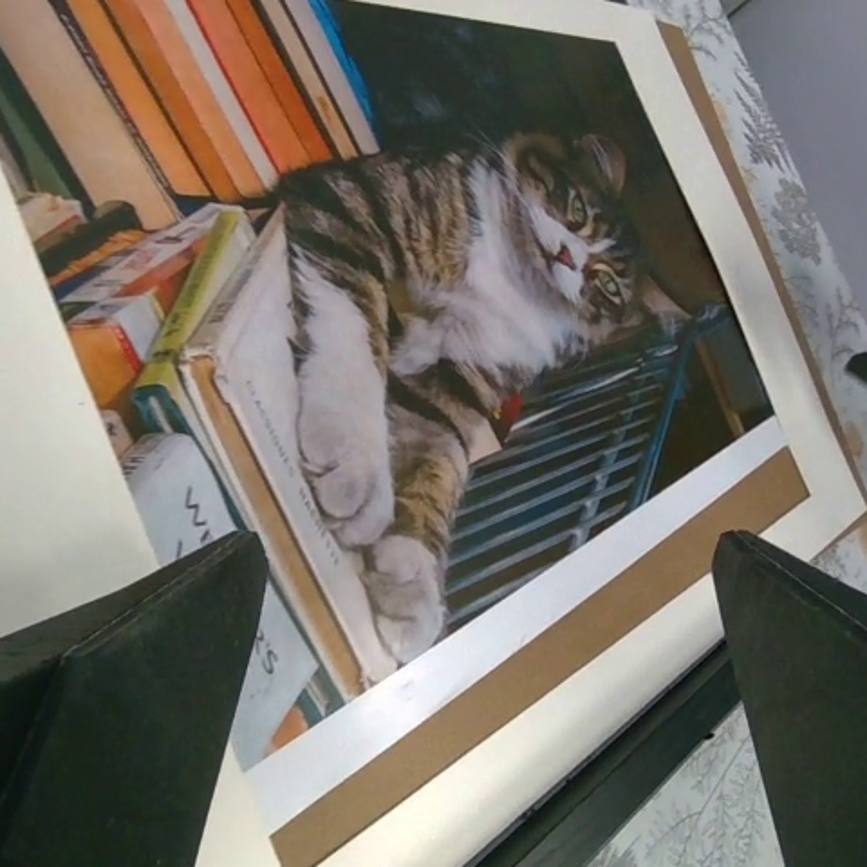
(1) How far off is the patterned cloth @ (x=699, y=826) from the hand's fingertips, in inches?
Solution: 7.5 in.
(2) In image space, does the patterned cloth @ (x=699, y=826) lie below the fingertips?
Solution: Yes.
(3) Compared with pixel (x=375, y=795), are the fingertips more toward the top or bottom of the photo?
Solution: Top.
